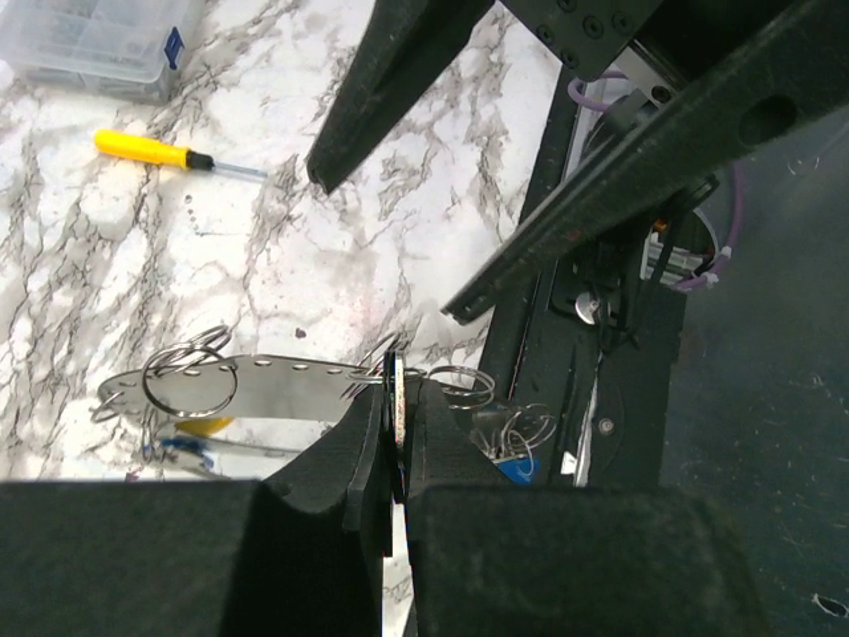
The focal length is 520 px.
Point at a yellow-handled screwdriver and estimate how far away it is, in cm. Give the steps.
Pixel: (113, 142)
Edge pixels: (94, 138), (266, 177)
Apparent span = sqrt((266 - 94)**2 + (177 - 138)**2) = 176 px
Actual span ~ 14.3 cm
Depth = focal length * actual span / apparent span = 520 * 14.3 / 176 = 42.2 cm
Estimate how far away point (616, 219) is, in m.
0.112
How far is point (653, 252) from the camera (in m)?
0.454
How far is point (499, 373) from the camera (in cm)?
41.1
